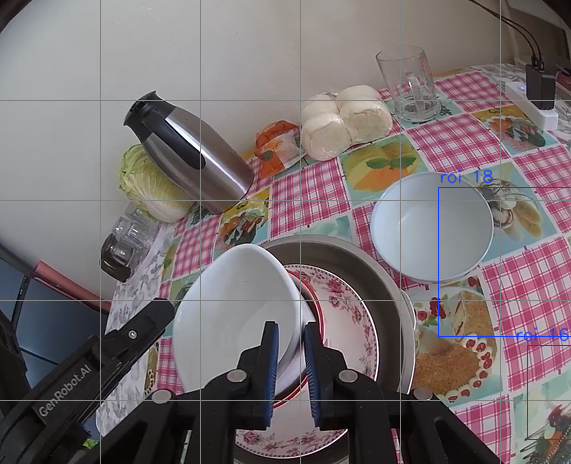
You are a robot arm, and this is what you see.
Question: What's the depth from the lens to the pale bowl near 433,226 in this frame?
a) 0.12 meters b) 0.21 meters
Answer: b

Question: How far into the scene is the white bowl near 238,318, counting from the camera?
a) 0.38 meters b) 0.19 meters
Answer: b

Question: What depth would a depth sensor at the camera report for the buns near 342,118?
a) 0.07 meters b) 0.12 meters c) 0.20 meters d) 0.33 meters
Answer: d

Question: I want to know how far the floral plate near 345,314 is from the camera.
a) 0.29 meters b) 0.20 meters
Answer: b

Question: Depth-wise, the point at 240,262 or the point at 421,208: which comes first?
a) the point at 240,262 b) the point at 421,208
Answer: a

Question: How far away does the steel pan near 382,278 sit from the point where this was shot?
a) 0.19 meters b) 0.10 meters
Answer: a

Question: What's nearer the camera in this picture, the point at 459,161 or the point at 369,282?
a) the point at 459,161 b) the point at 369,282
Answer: b

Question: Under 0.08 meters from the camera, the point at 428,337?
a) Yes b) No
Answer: b

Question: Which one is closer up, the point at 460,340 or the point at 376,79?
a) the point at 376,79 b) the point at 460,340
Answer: b

